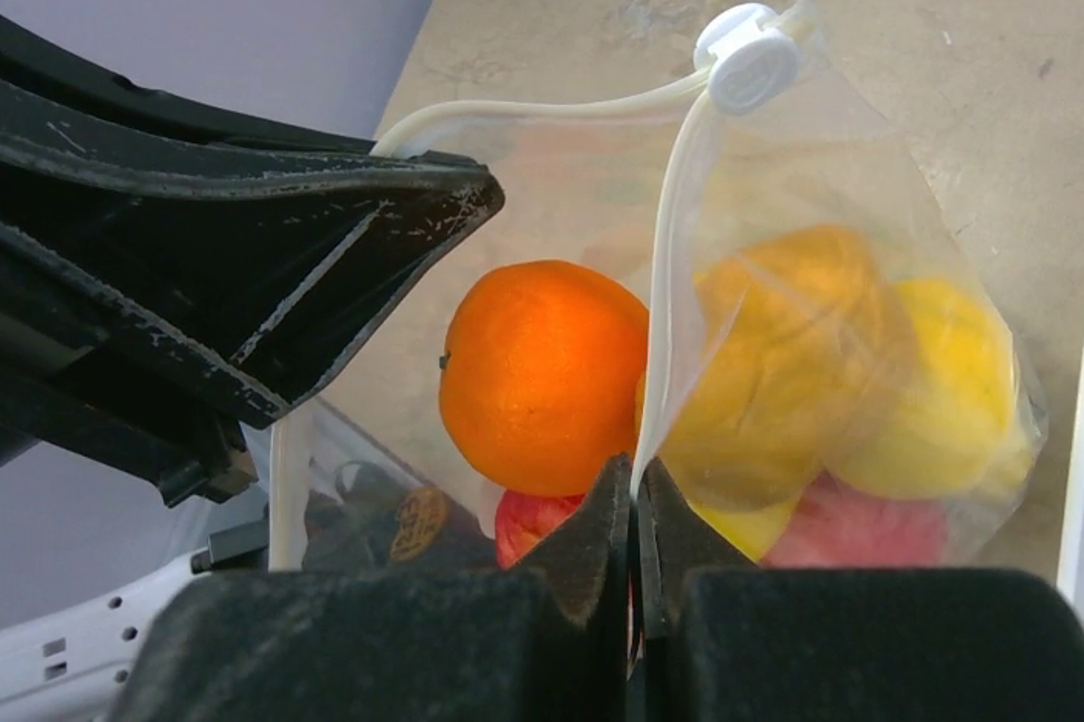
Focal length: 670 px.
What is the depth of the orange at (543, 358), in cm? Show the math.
Physical size ≈ 6.8 cm
Edges: (526, 494), (556, 261)
Size in the image = sqrt((556 - 526)^2 + (494 - 261)^2) = 235 px
Depth = focal length * physical size / size in the image = 670 * 6.8 / 235 = 19.4 cm
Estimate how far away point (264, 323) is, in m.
0.153
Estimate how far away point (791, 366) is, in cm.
17.7
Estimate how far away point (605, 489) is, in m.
0.119
